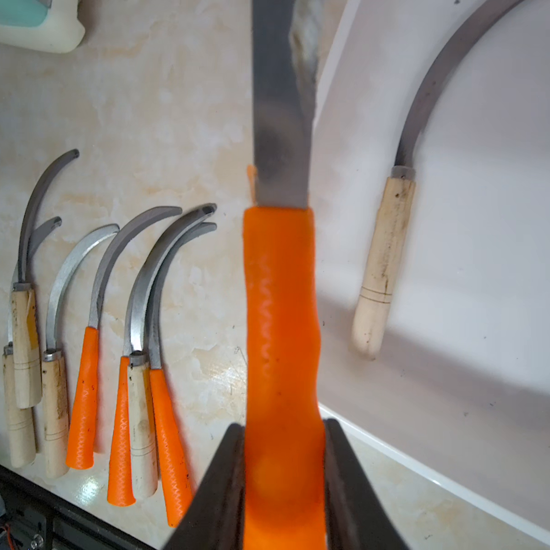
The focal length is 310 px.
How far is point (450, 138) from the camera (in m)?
0.22
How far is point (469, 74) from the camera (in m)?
0.22
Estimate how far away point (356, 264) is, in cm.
25.0
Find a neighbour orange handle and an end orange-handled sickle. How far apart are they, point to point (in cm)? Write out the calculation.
Neighbour orange handle: at (285, 436), depth ≈ 7.6 cm
End orange-handled sickle: at (80, 443), depth ≈ 34.0 cm
Offset across the image ≈ 26.8 cm
Depth offset = 34.0 - 7.6 = 26.4 cm
Straight-line distance = √(offset across the image² + depth offset²) = √(26.8² + 26.4²) = 37.6 cm
